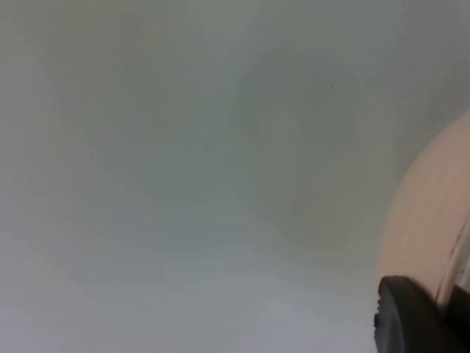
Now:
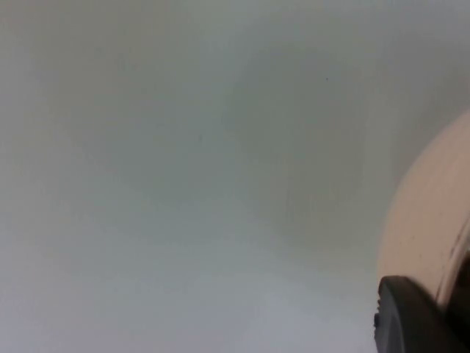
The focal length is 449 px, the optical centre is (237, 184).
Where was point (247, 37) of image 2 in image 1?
[252, 45]
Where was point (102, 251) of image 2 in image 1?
[111, 259]
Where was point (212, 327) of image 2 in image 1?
[221, 334]
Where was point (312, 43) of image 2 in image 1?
[316, 51]
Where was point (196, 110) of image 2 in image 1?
[202, 119]
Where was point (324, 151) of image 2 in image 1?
[330, 157]
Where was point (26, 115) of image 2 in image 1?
[36, 126]
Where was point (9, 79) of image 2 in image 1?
[19, 91]
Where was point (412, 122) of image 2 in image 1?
[417, 127]
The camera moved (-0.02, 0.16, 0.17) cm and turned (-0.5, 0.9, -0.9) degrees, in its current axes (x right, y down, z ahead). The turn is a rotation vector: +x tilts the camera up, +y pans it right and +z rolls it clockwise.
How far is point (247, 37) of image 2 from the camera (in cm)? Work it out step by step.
Match in image 1: (252, 45)
Lens distortion: small
Without the rotation = (252, 45) rotated by (0.5, -0.9, 0.9) degrees = (247, 41)
Shift in y = 41 − 37 = 4 px, too small to triangulate
Depth ≈ 22.5 cm
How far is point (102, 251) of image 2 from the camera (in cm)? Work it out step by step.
Match in image 1: (111, 259)
Lens distortion: small
Without the rotation = (111, 259) rotated by (0.5, -0.9, 0.9) degrees = (102, 253)
Shift in y = 253 − 251 = 2 px, too small to triangulate
Depth ≈ 22.2 cm
